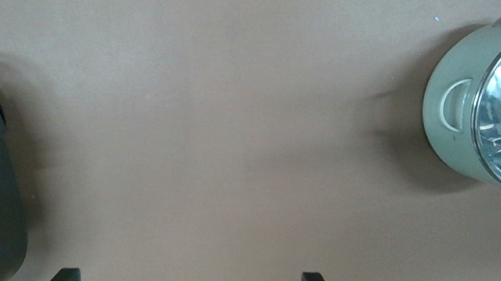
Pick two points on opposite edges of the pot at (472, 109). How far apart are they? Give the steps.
Actual span ≈ 21.1 cm
Edge pixels: (471, 34), (471, 177)
Span in pixels = 177 - 34 = 143 px
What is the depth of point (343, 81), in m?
0.60
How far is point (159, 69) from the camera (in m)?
0.60
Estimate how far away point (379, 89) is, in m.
0.61
